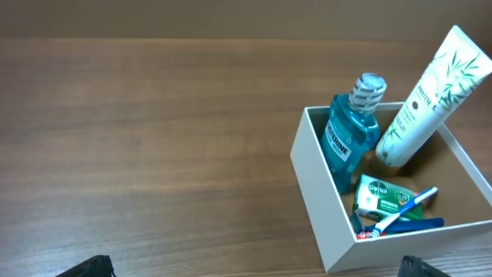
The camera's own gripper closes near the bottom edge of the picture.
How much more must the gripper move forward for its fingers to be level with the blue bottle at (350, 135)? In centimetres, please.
That'd be 25.2 cm.

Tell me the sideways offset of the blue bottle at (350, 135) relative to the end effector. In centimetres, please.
For the blue bottle at (350, 135): 10.9 cm right.

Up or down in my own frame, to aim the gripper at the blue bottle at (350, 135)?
It's down.

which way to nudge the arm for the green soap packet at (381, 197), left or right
For the green soap packet at (381, 197), it's right.

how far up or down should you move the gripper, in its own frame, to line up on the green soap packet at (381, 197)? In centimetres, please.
Move 14.4 cm down.

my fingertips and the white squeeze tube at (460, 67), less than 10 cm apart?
No

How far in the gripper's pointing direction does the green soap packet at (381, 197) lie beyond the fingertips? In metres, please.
Approximately 0.271 m.

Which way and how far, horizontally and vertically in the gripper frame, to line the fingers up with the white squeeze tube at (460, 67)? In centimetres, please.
Go 21.8 cm right and 2.8 cm up.

